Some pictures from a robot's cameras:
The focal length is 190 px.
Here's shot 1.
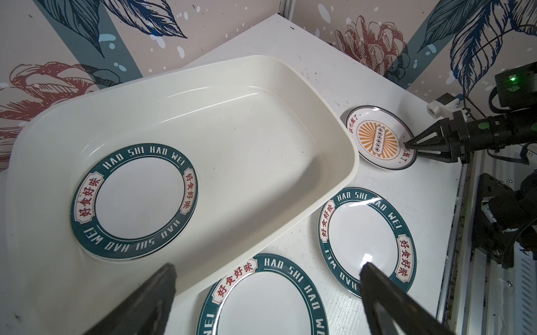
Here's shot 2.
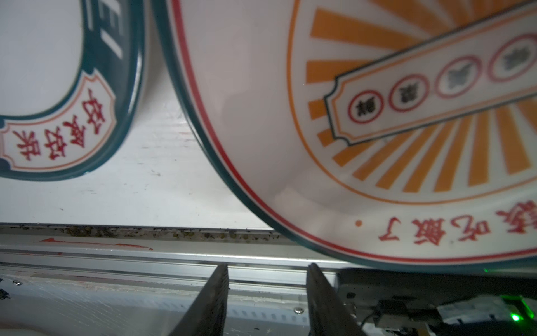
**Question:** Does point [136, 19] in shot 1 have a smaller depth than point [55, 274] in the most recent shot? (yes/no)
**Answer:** no

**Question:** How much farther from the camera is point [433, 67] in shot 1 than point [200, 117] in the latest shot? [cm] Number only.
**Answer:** 49.8

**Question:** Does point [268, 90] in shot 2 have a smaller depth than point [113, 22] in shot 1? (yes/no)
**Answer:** yes

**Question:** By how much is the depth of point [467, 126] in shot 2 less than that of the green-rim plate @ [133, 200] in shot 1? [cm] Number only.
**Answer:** 24.9

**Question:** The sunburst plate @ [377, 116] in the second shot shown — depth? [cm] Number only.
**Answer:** 6.8

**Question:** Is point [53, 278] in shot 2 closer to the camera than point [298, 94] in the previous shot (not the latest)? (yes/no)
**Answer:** yes

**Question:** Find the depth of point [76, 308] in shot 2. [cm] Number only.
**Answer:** 28.7

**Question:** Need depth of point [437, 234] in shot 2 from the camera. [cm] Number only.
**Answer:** 9.0

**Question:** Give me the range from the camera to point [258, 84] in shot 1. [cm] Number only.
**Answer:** 45.3

